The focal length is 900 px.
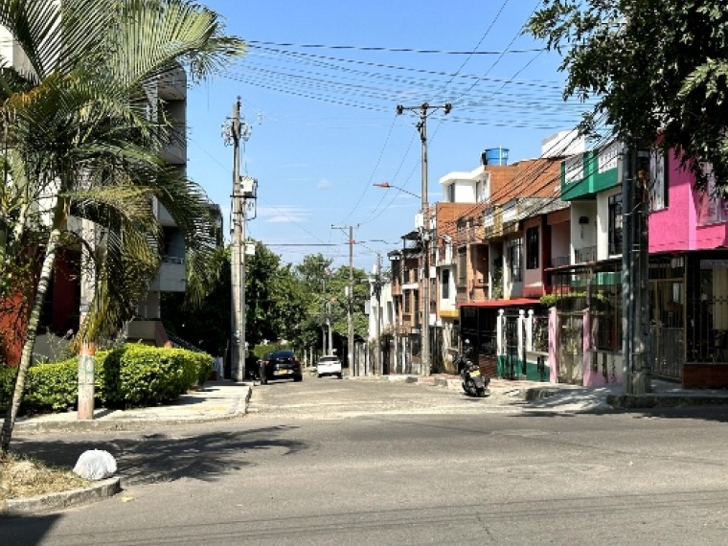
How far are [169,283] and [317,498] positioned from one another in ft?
86.4

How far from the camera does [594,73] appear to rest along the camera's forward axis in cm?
1514

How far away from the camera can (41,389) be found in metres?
17.5

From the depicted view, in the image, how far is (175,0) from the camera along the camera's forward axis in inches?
392

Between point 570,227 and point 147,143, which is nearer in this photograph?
point 147,143

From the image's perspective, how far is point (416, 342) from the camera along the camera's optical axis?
57.1 metres

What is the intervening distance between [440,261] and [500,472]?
44.6 meters

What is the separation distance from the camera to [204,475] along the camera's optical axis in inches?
418

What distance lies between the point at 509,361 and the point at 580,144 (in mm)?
11398

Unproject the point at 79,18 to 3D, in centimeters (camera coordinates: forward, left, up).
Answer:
(968, 305, 273)

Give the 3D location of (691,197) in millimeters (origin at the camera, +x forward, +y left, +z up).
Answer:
(24241, -8852, 2035)

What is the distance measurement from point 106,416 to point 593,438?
9320 millimetres

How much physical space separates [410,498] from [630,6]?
9.20m

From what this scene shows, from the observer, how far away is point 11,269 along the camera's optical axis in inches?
402

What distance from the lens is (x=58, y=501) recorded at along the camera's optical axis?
28.9 ft

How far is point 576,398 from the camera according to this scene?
20460 mm

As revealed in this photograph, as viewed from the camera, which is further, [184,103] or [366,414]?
[184,103]

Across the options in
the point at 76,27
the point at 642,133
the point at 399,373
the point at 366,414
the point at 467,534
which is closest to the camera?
the point at 467,534

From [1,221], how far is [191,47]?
278 cm

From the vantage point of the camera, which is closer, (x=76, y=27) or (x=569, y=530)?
(x=569, y=530)

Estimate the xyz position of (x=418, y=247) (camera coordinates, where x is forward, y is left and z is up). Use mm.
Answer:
(61117, -3681, 1726)

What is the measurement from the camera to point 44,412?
17.7m

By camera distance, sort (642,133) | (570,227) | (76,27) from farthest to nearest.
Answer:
(570,227) > (642,133) > (76,27)
